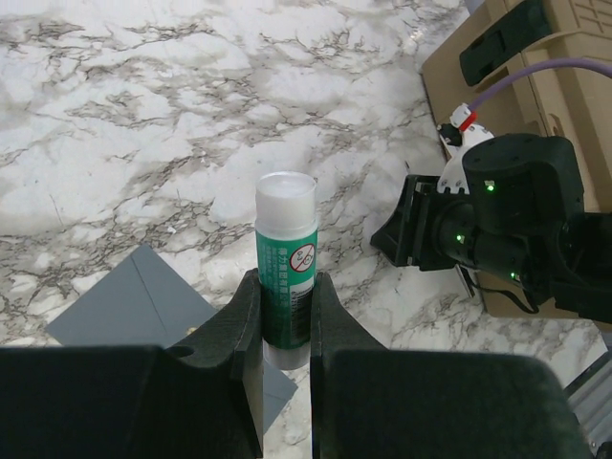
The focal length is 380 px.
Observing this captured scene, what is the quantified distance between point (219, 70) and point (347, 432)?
1.593 feet

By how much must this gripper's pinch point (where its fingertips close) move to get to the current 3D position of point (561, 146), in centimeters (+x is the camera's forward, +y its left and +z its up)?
(10.5, -18.0, 7.9)

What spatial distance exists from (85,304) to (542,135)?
19.71 inches

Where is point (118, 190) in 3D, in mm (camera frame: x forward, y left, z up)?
(370, 190, 43)

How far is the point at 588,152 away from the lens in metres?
0.399

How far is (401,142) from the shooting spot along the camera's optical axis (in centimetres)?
55.5

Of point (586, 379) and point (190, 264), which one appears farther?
point (586, 379)

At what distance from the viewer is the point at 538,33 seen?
411mm

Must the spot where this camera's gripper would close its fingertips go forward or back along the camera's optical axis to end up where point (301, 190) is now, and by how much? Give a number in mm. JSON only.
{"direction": "back", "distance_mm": 45}

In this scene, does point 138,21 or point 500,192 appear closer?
point 500,192

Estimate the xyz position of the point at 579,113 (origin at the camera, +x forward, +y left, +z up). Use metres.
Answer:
(0.403, -0.295, 0.132)

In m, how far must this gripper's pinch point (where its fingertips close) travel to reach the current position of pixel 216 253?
0.266

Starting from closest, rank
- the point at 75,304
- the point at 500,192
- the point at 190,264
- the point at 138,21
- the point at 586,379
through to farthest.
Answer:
1. the point at 500,192
2. the point at 75,304
3. the point at 190,264
4. the point at 138,21
5. the point at 586,379

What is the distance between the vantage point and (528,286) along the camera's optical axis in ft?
0.987

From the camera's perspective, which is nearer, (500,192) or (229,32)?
(500,192)

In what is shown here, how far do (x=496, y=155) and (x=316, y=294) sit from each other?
226 millimetres

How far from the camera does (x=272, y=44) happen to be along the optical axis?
0.494 metres

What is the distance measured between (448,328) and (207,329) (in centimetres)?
49.1

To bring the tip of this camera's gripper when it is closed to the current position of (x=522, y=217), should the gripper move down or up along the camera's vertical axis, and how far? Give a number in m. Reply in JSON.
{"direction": "up", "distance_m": 0.031}

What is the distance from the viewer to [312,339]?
83mm

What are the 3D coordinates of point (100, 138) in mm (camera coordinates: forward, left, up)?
(374, 210, 97)

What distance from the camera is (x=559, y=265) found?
0.268 meters

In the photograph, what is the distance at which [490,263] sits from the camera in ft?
1.060

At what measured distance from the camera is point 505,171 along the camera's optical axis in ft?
0.857

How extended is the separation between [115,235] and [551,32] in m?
0.509

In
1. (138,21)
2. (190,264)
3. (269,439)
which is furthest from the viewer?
(138,21)

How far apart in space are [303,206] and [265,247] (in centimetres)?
1.8
